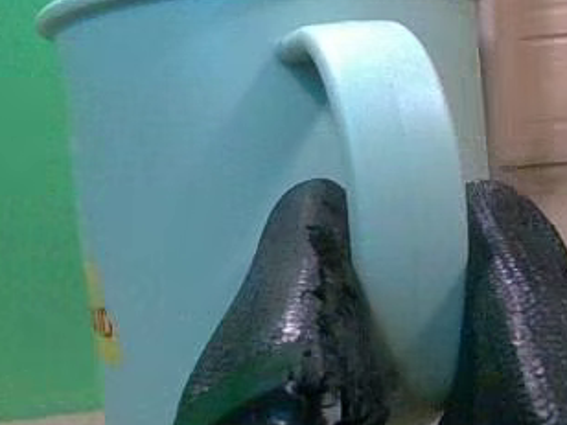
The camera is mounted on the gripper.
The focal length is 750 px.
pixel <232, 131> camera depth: 106 millimeters.
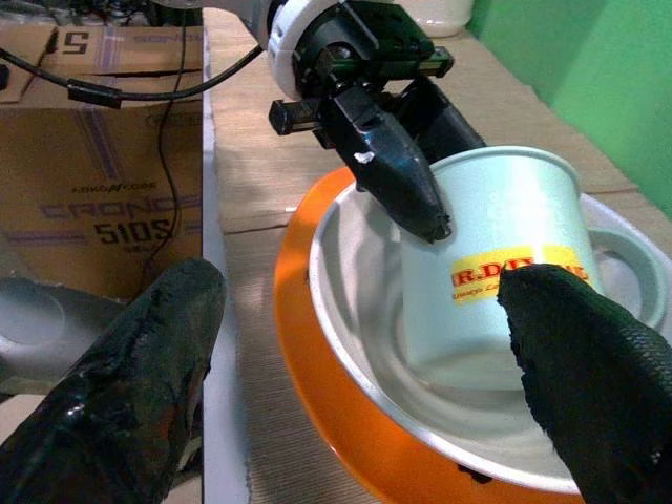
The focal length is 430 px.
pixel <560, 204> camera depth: 158 millimeters.
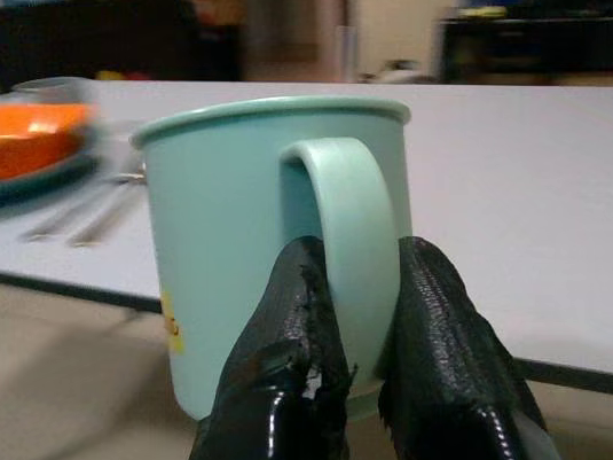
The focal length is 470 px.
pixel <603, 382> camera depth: 234 millimeters.
